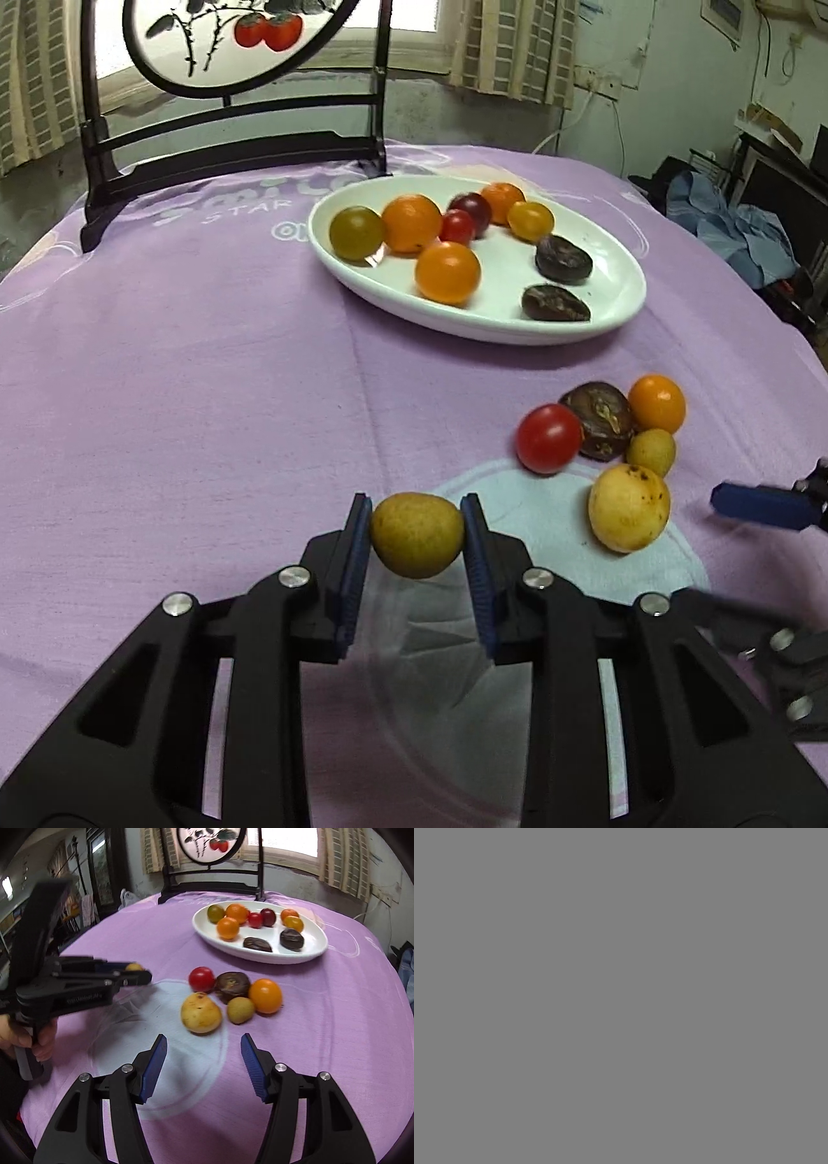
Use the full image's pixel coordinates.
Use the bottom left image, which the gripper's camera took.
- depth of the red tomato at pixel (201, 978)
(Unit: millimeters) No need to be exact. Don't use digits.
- One hundred seventy-five millimetres
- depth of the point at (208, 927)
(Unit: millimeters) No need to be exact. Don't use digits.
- Two hundred eighty-five millimetres
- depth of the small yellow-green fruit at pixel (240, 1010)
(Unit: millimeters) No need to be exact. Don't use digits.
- One hundred forty-six millimetres
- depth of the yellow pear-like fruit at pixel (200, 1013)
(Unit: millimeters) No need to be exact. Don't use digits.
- One hundred thirty-seven millimetres
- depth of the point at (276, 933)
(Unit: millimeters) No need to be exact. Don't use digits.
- Two hundred sixty-seven millimetres
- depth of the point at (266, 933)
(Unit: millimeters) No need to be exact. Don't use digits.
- Two hundred sixty-eight millimetres
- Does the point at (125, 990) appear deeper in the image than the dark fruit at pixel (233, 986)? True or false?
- True
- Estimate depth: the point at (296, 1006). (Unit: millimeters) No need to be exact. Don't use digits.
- One hundred sixty-four millimetres
